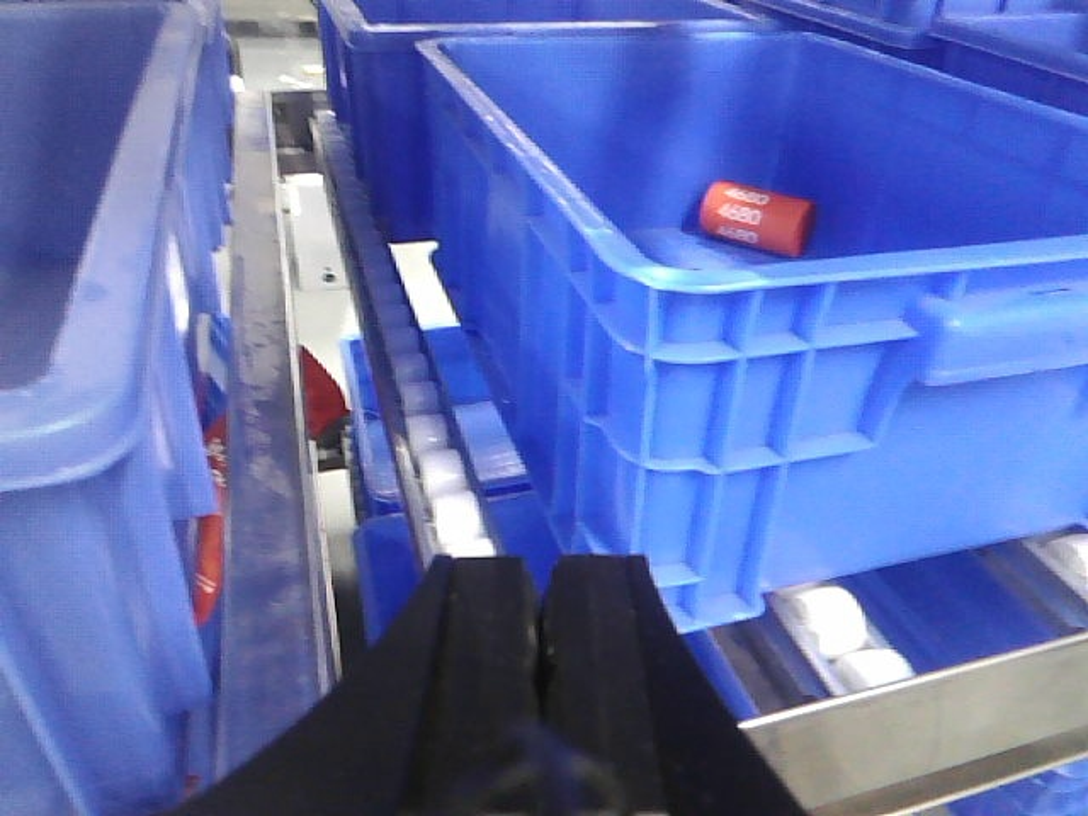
Is the width of the cylindrical capacitor under 90 mm? yes
To reach the blue bin near 757,420, which vertical direction in the picture must the cylindrical capacitor travel? down
When the blue bin near 757,420 is moved over to the cylindrical capacitor, does it end up farther from the camera or closer to it? farther
